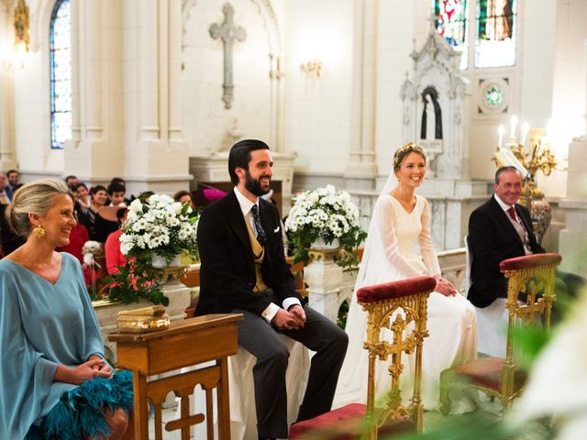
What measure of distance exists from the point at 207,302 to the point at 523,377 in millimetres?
1926

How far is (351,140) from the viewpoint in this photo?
544 inches

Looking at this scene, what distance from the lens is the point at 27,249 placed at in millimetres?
3275

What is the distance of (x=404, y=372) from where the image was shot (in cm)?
473

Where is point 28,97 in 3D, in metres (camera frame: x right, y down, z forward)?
(-5.26, -2.43, 15.68)

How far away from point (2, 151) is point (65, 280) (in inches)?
541

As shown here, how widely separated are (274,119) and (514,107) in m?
4.80

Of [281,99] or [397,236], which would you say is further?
[281,99]

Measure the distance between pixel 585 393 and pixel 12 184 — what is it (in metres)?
13.5

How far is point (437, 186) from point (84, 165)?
5.38 meters

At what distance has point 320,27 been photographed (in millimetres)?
14383

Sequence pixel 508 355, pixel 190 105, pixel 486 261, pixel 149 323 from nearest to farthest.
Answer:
1. pixel 149 323
2. pixel 508 355
3. pixel 486 261
4. pixel 190 105

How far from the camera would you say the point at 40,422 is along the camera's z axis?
10.1 ft

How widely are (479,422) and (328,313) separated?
17.5ft

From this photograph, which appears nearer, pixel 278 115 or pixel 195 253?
pixel 195 253

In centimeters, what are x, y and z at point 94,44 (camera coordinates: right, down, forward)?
(-296, -262, 1177)

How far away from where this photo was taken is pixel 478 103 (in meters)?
12.4

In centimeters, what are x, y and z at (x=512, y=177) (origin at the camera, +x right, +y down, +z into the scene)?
(151, -29, 544)

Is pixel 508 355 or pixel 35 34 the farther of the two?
pixel 35 34

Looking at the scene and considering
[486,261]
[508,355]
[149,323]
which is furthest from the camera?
[486,261]

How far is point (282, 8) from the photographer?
1483 centimetres

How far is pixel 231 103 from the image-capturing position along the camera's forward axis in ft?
46.7

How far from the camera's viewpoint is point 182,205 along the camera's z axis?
4.76m
